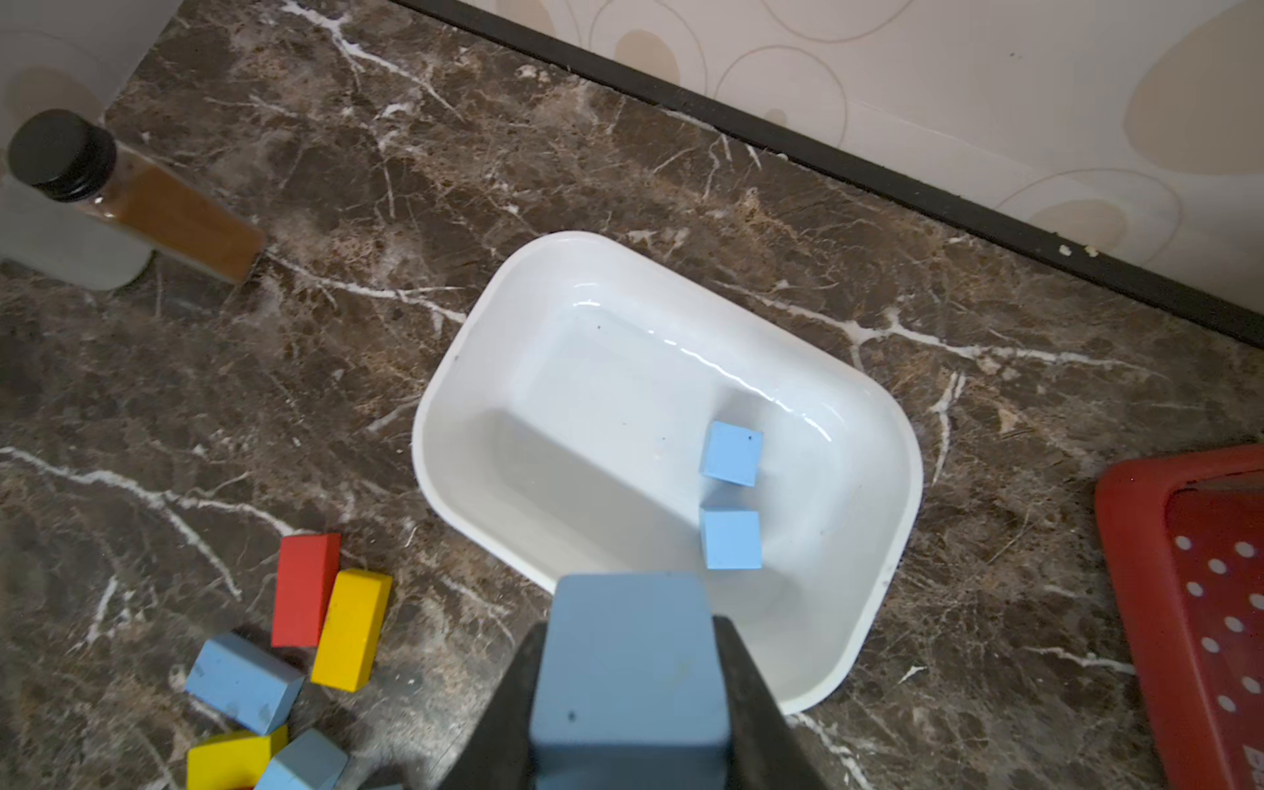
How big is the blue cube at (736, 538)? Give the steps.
Actual size ≈ 3.2 cm
Edge pixels: (702, 538), (760, 538)
Size in the image = 760 - 702 = 58 px
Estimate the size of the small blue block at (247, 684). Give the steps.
Actual size ≈ 6.4 cm
Edge pixels: (198, 656), (290, 708)
Size in the image = √((290 - 198)² + (708 - 656)²) = 106 px
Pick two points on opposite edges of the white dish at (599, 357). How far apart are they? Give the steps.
Actual size ≈ 24.4 cm
Edge pixels: (450, 348), (891, 577)
Size in the image = √((891 - 450)² + (577 - 348)²) = 497 px
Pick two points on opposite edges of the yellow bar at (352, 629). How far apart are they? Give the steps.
Actual size ≈ 3.3 cm
Edge pixels: (325, 623), (378, 636)
Size in the image = √((378 - 325)² + (636 - 623)²) = 55 px
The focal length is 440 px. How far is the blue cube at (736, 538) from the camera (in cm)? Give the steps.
Distance from the camera = focal length × actual size / size in the image = 440 × 3.2 / 58 = 24.3 cm
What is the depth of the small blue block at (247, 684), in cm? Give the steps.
Distance from the camera = focal length × actual size / size in the image = 440 × 6.4 / 106 = 26.6 cm
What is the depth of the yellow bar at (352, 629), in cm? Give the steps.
Distance from the camera = focal length × actual size / size in the image = 440 × 3.3 / 55 = 26.4 cm
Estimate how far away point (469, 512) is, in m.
0.230
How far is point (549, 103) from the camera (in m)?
0.338
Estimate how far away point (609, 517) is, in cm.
27.8
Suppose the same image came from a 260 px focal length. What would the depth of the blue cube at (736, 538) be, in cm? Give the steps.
Distance from the camera = focal length × actual size / size in the image = 260 × 3.2 / 58 = 14.3 cm
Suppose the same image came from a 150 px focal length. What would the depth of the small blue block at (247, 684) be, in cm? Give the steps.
Distance from the camera = focal length × actual size / size in the image = 150 × 6.4 / 106 = 9.1 cm
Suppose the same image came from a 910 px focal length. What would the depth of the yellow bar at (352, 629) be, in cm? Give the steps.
Distance from the camera = focal length × actual size / size in the image = 910 × 3.3 / 55 = 54.6 cm
